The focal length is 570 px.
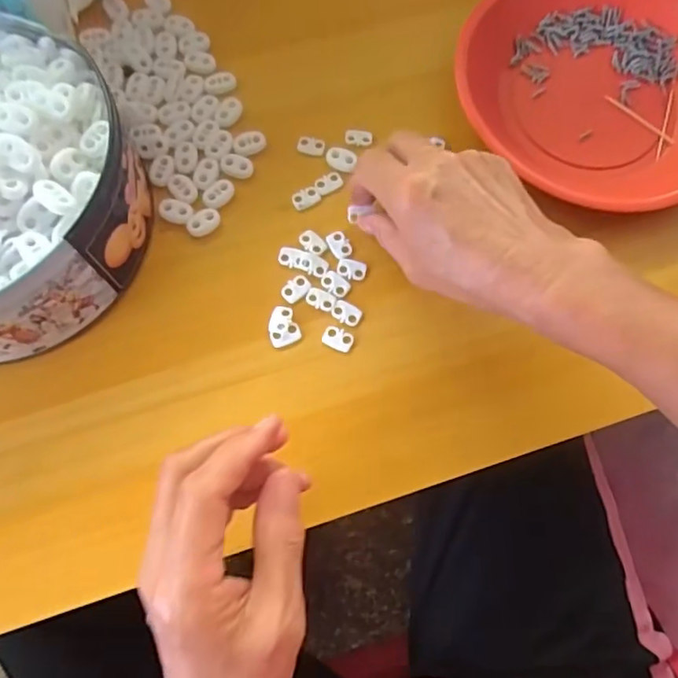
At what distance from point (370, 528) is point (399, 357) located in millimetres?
563

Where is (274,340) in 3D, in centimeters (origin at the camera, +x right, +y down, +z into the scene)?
(-4.0, 0.1, 35.2)

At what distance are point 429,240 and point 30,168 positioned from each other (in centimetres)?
20.9

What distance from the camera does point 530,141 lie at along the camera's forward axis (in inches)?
15.62

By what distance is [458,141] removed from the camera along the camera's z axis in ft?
1.292

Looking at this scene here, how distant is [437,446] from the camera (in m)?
0.333

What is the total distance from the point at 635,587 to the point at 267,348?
307 millimetres

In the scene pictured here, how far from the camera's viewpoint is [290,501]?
0.845 ft

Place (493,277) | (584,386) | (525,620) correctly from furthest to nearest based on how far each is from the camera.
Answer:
(525,620) → (584,386) → (493,277)

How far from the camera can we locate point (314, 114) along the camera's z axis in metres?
0.401

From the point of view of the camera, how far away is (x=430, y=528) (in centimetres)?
42.5

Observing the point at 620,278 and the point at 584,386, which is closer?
the point at 620,278

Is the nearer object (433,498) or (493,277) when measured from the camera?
(493,277)

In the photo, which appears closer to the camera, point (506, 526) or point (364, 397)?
point (364, 397)

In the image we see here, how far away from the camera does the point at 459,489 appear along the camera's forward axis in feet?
1.336

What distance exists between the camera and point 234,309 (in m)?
0.359

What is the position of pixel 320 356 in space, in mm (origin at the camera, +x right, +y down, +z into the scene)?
(-11, 11, 351)

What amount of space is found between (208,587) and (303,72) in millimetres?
357

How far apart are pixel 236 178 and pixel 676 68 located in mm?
324

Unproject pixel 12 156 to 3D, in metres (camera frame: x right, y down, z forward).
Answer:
(-0.165, -0.092, 0.288)

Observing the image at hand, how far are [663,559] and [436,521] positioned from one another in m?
0.236

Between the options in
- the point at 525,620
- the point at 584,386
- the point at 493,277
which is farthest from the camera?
the point at 525,620

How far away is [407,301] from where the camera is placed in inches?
14.12
